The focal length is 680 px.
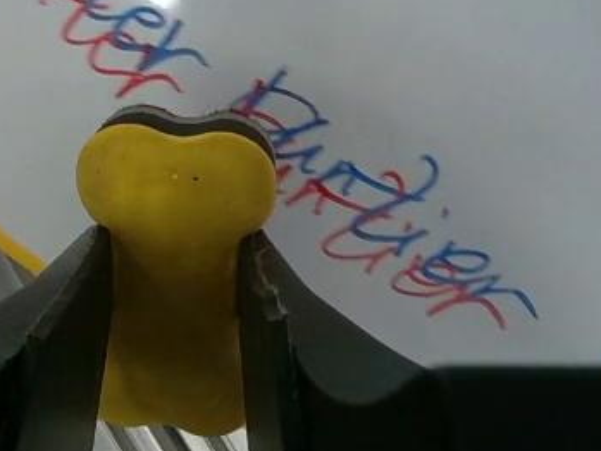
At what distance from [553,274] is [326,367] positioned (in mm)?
164

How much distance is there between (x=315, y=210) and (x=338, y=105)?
3.3 cm

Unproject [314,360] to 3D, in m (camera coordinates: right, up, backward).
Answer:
(0.001, -0.016, -0.081)

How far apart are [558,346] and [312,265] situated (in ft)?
0.283

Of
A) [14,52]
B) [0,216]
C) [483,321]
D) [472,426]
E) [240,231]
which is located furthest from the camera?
[483,321]

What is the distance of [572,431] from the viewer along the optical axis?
36 millimetres

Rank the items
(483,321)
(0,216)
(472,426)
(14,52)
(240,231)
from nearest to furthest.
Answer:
1. (472,426)
2. (240,231)
3. (14,52)
4. (0,216)
5. (483,321)

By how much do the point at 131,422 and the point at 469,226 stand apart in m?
0.117

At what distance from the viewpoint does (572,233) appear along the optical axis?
8.58 inches

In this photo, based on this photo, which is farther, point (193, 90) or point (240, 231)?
point (193, 90)

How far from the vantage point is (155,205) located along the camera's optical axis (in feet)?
0.430

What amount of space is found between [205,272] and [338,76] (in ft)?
0.261

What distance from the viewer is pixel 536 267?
0.729ft

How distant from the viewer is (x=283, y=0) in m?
0.180

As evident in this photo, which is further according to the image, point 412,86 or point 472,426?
point 412,86

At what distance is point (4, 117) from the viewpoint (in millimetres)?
188

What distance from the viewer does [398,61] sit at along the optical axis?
0.624ft

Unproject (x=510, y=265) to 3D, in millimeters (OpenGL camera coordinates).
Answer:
(64, -12, -221)

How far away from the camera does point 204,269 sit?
13.8 cm

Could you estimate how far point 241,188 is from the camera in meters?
0.131

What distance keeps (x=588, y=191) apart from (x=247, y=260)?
0.425 ft

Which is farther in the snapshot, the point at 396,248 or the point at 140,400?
the point at 396,248

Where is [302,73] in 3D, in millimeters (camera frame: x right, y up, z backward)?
(0, 43, -189)
